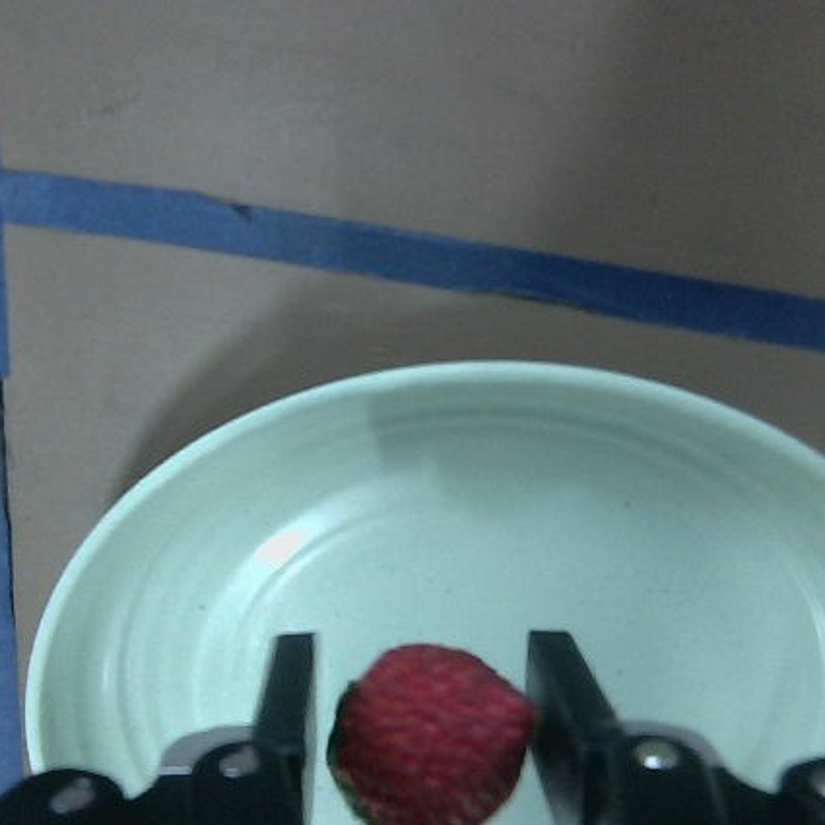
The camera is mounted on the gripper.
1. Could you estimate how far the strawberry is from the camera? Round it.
approx. 14 centimeters
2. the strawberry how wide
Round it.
approx. 3 centimeters
